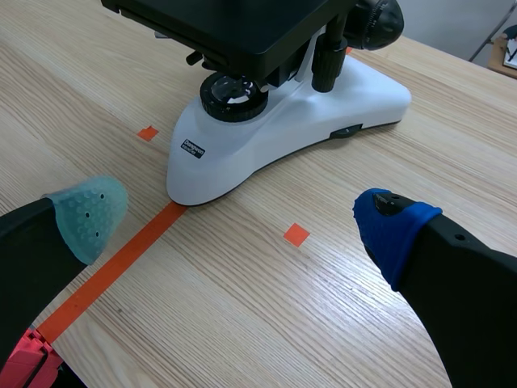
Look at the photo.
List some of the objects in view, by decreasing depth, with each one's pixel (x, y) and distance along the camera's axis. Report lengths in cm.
- orange tape: [148, 133], 37.9 cm
- white microscope: [283, 82], 32.6 cm
- orange tape: [296, 234], 31.4 cm
- orange tape: [81, 300], 27.4 cm

